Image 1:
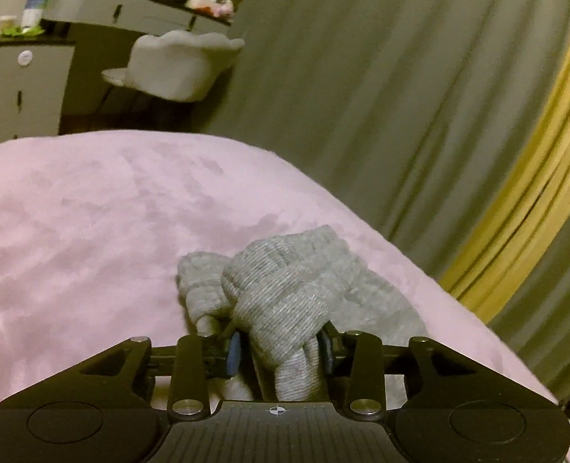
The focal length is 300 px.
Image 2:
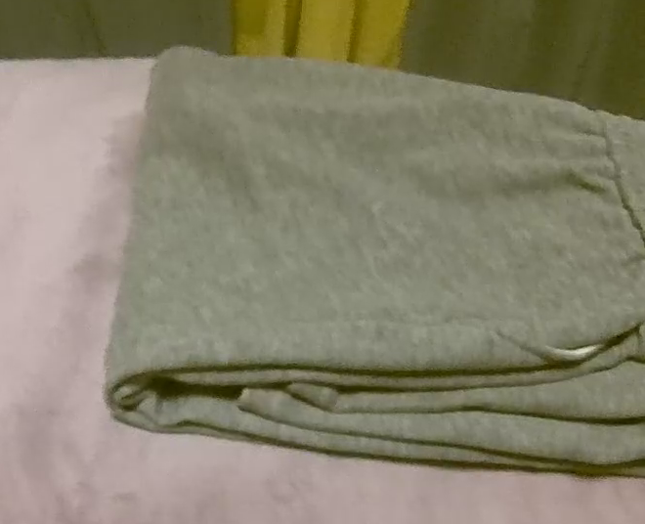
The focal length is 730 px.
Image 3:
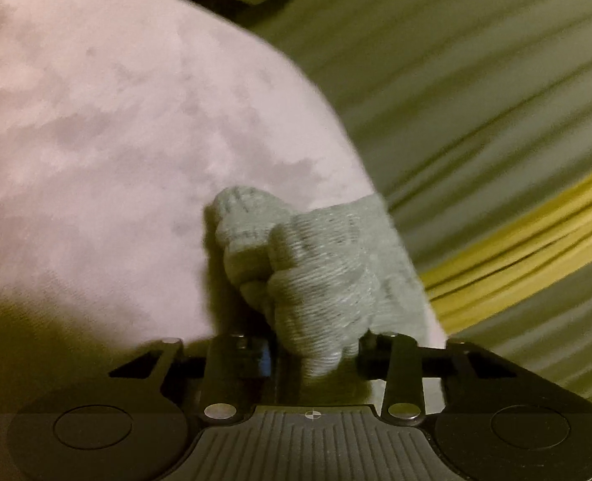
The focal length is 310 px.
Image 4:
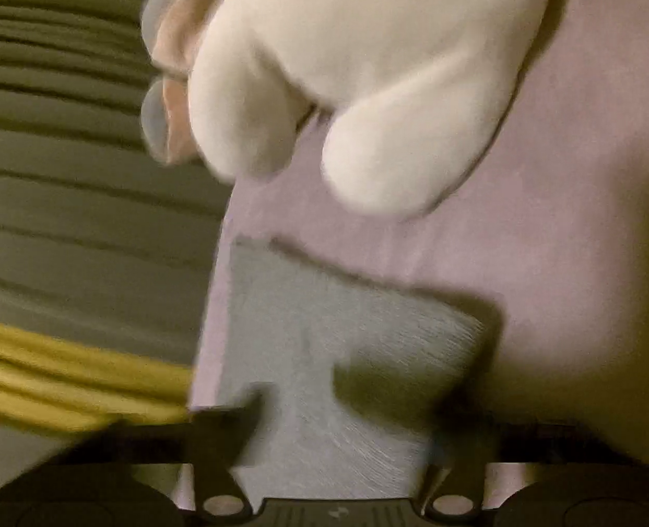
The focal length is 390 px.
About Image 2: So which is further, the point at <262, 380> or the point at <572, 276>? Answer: The point at <572, 276>
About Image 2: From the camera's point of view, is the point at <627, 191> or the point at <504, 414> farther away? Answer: The point at <627, 191>
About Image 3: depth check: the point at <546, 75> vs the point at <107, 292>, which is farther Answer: The point at <546, 75>
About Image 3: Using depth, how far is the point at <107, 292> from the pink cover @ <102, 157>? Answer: 67 mm
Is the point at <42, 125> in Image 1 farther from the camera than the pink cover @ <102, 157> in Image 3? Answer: Yes
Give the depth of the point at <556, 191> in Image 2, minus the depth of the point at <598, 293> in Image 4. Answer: 338 mm
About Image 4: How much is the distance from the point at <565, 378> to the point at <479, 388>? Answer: 34 mm
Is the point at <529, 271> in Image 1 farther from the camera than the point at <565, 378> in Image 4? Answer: Yes
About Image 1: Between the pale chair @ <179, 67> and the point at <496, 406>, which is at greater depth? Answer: The pale chair @ <179, 67>
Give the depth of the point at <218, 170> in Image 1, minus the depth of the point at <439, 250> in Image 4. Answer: 211 mm
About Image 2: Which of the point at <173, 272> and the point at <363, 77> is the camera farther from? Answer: The point at <363, 77>
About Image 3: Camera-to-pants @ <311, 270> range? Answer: 110 mm
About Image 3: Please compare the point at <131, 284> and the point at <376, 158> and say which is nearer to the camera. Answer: The point at <131, 284>
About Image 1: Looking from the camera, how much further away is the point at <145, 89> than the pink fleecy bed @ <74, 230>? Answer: 879 mm
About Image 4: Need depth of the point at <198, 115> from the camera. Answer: 182 mm
